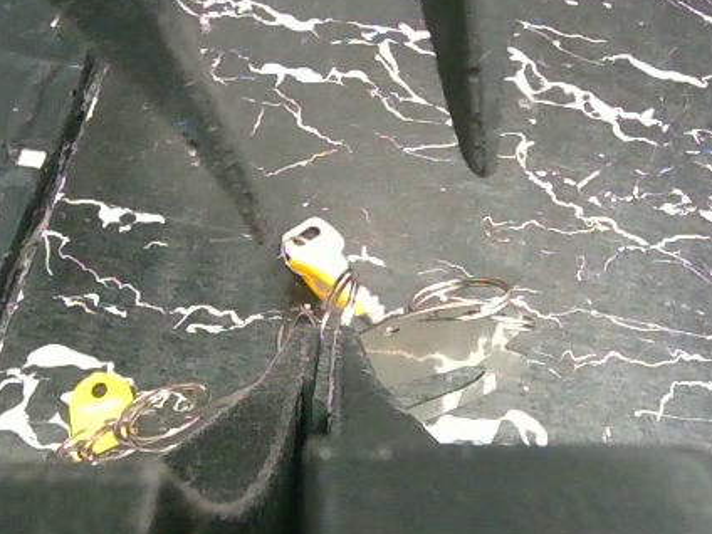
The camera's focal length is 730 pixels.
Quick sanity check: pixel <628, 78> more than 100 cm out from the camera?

No

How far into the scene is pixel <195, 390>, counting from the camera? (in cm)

About 27.7 cm

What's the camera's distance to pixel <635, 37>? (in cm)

About 41.8 cm

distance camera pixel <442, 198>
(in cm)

About 34.0 cm

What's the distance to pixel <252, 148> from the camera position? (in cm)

About 33.0 cm

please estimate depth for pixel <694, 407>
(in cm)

About 31.9 cm

